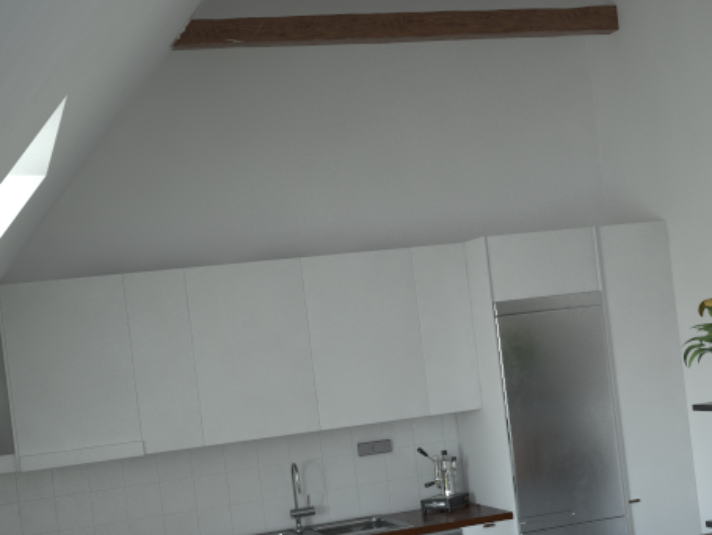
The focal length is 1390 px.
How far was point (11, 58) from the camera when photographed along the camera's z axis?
2.30 metres

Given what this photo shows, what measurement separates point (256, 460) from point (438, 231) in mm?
1656

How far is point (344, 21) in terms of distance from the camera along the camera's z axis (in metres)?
7.49

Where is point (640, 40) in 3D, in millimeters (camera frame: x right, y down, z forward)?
(1569, -1255, 7638)

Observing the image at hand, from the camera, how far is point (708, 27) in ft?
22.7

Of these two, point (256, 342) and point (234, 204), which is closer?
point (256, 342)

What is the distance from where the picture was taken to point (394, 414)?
24.1 feet

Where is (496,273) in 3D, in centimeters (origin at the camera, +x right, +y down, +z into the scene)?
(73, 3, 725)

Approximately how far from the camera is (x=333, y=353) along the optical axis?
7.30 metres

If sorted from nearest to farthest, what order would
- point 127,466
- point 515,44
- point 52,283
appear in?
point 52,283
point 127,466
point 515,44

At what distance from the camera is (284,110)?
7.82 m

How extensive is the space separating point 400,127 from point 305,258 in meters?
1.13

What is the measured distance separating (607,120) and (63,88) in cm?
517

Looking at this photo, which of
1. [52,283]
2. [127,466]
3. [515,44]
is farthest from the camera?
[515,44]

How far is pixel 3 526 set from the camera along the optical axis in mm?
7271

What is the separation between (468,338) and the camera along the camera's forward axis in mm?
7486

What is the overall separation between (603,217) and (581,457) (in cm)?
167

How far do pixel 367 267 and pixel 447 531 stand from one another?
1.44 meters

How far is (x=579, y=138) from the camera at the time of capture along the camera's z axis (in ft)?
27.1

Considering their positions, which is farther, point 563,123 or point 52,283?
point 563,123

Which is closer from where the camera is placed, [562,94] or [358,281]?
[358,281]

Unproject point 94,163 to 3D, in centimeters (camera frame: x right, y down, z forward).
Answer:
(-136, -54, 755)

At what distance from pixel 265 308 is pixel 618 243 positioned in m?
1.92
